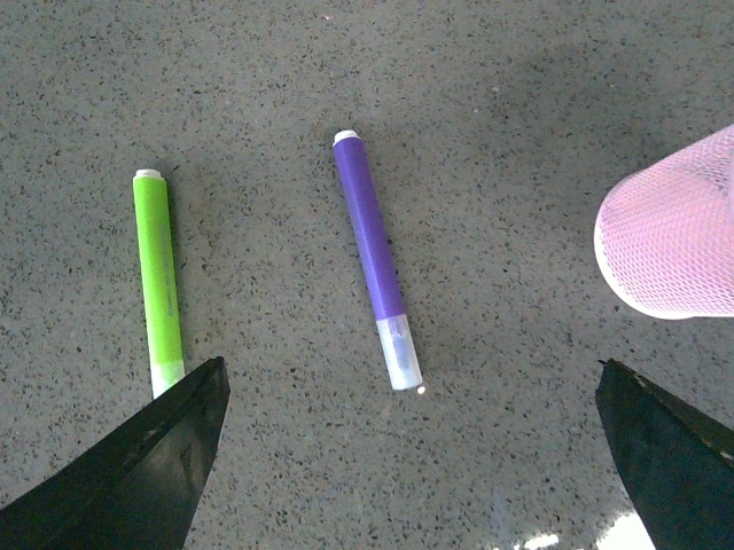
> Depth reading at the purple pen at <372, 265>?
A) 224 mm
B) 442 mm
A)
> Jaw opening for the purple pen at <372, 265>?
15 mm.
> How long is the purple pen at <372, 265> at its longest point?
A) 233 mm
B) 132 mm
C) 74 mm
D) 412 mm
B)
> Next, the distance between the cup at <678, 241> and the purple pen at <372, 265>.
A) 39 mm
B) 59 mm
C) 87 mm
D) 129 mm
D)
